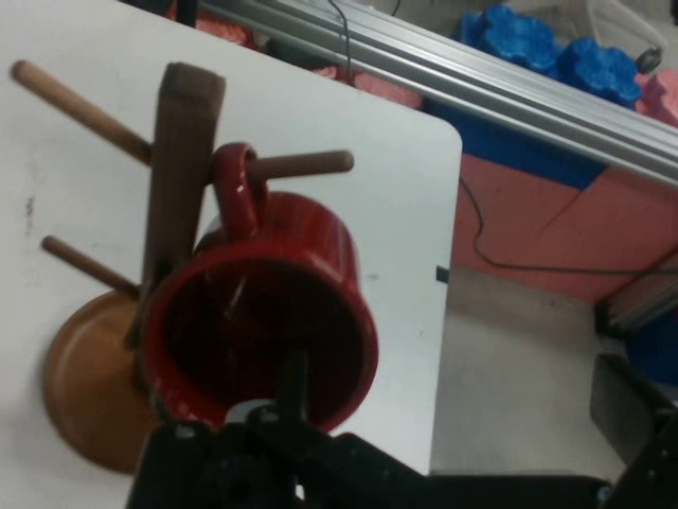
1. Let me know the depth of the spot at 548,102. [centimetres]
About 94.5 centimetres
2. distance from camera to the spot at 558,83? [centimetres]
About 97.9 centimetres
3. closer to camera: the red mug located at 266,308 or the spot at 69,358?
The red mug located at 266,308
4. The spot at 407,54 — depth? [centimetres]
About 90.2 centimetres
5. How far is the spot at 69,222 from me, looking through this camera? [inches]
About 21.2 inches
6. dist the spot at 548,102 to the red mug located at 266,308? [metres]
About 0.730 metres
